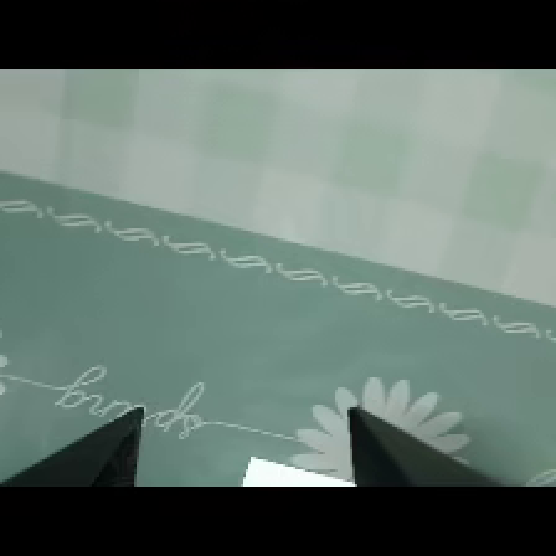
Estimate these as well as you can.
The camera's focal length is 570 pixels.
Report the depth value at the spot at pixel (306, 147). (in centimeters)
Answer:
34.3
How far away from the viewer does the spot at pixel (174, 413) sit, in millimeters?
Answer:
393
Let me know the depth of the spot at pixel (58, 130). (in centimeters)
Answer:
33.8
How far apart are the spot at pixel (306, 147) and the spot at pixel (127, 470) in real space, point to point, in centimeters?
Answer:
23.4
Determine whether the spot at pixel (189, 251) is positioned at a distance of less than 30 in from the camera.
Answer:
yes
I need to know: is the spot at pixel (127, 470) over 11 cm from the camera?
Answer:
yes
